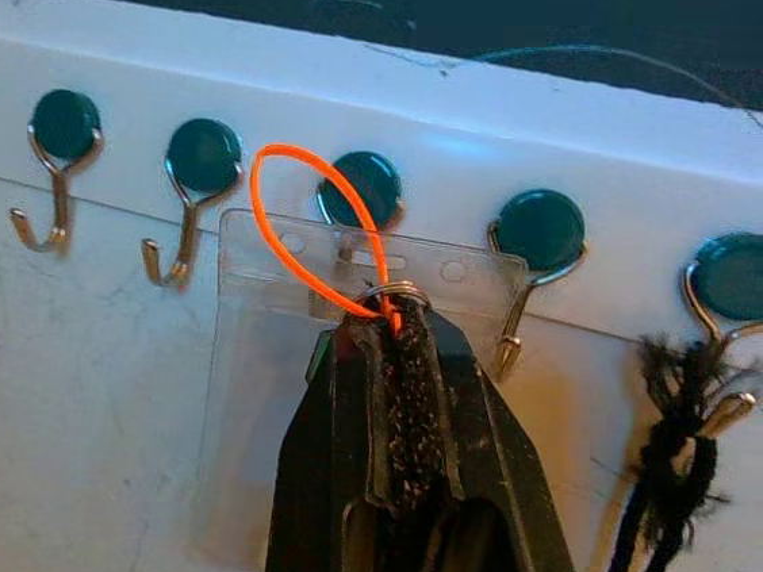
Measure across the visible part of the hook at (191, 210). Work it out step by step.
Real span ~ 5.5 cm
Endpoints: (170, 285), (216, 122)
Apparent span = sqrt((216 - 170)**2 + (285 - 122)**2) = 169 px
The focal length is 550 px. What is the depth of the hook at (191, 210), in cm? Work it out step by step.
Distance = focal length * real span / apparent span = 550 * 5.5 / 169 = 17.9 cm
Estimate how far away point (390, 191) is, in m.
0.152
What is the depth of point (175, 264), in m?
0.179
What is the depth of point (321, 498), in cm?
6.6
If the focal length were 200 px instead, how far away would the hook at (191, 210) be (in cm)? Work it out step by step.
Distance = focal length * real span / apparent span = 200 * 5.5 / 169 = 6.5 cm
